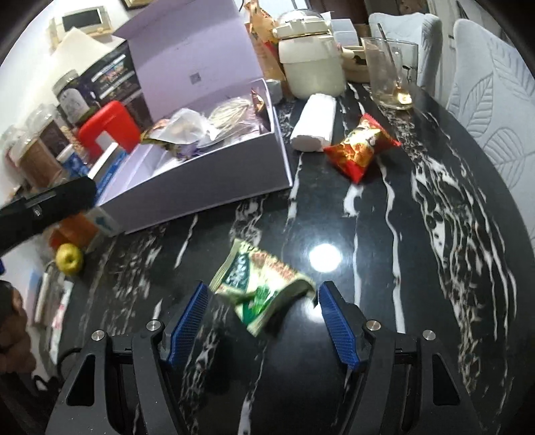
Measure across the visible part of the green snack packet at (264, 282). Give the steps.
Real size ~ 4.4 cm
Edges: (241, 321), (279, 259)
Size in pixels = sqrt((279 - 241)**2 + (321 - 259)**2) = 73 px
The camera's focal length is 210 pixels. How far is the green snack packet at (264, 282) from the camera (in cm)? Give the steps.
Depth = focal length * real size / size in pixels = 210 * 4.4 / 73 = 12.7 cm
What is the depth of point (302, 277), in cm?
11.6
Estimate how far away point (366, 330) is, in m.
0.069
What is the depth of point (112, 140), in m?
0.236
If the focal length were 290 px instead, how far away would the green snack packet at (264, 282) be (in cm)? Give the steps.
Depth = focal length * real size / size in pixels = 290 * 4.4 / 73 = 17.5 cm
